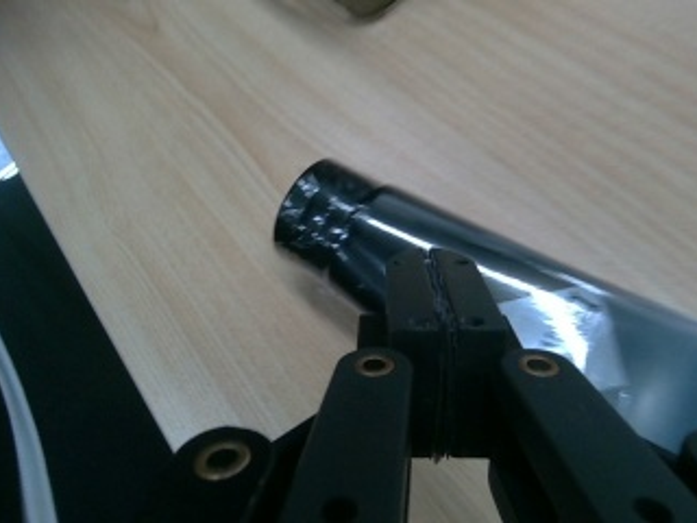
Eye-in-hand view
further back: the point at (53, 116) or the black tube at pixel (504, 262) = point at (53, 116)
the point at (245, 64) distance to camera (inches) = 9.3
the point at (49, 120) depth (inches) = 10.1
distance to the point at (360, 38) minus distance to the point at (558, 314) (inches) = 4.7
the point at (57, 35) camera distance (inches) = 11.3
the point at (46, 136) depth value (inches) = 9.9
